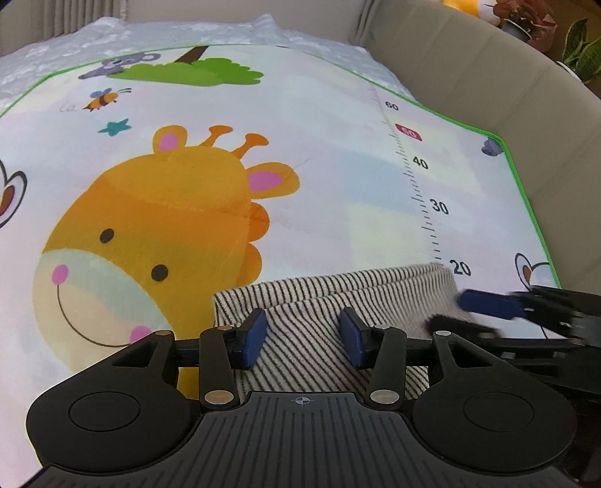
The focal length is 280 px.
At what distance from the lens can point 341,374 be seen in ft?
0.440

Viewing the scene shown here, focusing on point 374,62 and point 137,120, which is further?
point 374,62

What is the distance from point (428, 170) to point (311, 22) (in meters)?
1.632

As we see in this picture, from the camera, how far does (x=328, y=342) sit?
14.5 centimetres

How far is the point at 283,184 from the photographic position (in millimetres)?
275

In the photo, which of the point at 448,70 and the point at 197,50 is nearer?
the point at 197,50

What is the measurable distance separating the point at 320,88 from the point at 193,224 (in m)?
0.376

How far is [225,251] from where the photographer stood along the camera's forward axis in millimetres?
218

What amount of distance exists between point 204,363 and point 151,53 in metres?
0.631

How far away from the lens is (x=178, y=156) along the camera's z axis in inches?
10.04

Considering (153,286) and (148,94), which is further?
(148,94)

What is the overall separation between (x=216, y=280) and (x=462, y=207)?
0.356 metres

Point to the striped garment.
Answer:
(338,300)

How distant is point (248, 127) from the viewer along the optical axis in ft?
1.041

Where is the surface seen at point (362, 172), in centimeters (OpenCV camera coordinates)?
(7.5, -9.4, 33.4)

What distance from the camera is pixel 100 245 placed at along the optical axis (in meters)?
0.184

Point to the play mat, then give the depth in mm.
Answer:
(338,169), 321 mm

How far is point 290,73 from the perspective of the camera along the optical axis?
0.461 metres

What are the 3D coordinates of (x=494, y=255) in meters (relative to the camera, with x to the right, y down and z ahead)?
(0.272, 0.009, 0.328)
